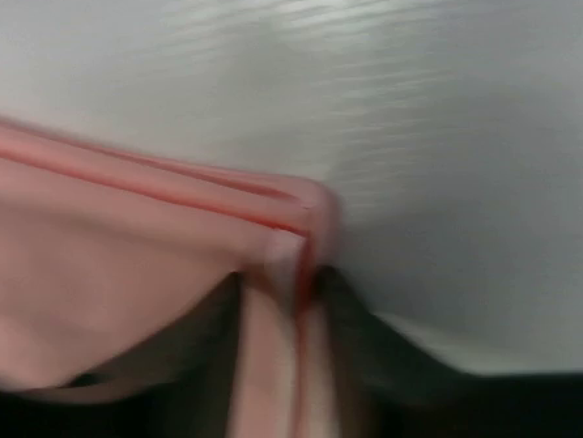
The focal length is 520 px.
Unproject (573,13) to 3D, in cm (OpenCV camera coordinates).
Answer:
(5.4, -3.9, 9.7)

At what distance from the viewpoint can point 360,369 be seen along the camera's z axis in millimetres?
78

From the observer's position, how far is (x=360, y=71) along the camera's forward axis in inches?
4.73

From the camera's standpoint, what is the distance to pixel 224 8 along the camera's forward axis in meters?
0.129

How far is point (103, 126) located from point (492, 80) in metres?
0.116

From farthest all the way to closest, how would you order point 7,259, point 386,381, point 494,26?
1. point 7,259
2. point 494,26
3. point 386,381

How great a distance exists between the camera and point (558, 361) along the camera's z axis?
129 mm

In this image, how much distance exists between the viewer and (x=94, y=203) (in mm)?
169

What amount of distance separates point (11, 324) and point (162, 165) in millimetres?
104

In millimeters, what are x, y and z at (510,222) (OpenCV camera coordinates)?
(51, 1, 120)

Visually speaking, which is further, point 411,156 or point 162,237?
point 162,237

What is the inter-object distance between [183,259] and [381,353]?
0.292ft

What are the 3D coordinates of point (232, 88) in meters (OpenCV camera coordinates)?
(-0.016, -0.035, 0.138)

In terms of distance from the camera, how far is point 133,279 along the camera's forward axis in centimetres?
17.1

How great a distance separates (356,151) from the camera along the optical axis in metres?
0.129

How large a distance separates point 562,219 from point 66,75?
0.483 ft

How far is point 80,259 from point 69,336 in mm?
36

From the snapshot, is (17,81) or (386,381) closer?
(386,381)

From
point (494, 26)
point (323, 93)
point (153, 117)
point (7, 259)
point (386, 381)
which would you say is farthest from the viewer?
point (7, 259)

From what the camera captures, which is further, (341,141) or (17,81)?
(17,81)

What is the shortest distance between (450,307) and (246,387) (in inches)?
3.04

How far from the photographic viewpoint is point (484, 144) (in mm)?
115

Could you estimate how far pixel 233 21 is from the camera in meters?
0.129
